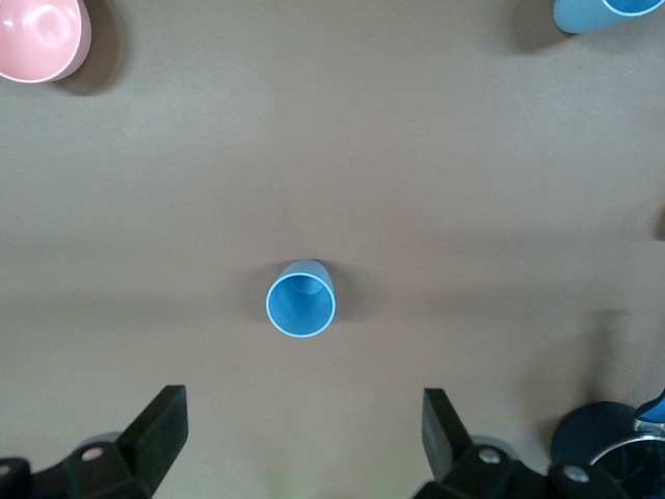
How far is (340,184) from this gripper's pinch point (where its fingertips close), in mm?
391

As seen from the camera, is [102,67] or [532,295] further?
[532,295]

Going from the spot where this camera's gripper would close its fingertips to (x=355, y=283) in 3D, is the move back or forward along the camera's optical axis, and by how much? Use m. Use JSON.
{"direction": "forward", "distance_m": 0.395}

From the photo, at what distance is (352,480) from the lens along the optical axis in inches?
25.20

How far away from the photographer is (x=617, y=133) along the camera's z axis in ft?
1.656

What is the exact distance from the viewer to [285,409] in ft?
2.001

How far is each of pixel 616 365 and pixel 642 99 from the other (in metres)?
0.368

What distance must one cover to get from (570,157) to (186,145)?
495 millimetres

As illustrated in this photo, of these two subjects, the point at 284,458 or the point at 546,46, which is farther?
the point at 284,458

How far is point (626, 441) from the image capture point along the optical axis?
1.682ft

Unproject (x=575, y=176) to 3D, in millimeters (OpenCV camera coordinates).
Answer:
(312, -97, 519)

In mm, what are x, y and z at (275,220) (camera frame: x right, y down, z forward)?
(-79, -40, 539)

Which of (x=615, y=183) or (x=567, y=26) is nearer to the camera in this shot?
(x=567, y=26)

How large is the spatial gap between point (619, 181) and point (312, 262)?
1.364 feet

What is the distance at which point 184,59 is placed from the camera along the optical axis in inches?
19.38

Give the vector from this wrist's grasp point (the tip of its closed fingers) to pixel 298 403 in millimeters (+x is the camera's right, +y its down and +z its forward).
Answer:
(-44, 171, 443)

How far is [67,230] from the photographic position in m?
0.546

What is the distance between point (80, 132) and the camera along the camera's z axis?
1.689ft

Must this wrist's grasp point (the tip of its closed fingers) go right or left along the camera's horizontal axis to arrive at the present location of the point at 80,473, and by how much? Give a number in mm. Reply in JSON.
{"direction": "left", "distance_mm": 51}

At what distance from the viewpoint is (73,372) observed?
0.600 metres

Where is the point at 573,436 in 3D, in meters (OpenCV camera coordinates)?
(0.341, 0.265, 0.570)

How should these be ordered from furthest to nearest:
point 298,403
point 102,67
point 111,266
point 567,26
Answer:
1. point 298,403
2. point 111,266
3. point 102,67
4. point 567,26

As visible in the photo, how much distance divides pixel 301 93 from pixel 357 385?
415 mm

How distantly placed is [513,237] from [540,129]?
141 mm

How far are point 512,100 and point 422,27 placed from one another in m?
0.143

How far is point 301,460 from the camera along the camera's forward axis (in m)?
0.632

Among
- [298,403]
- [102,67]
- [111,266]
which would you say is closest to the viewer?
[102,67]
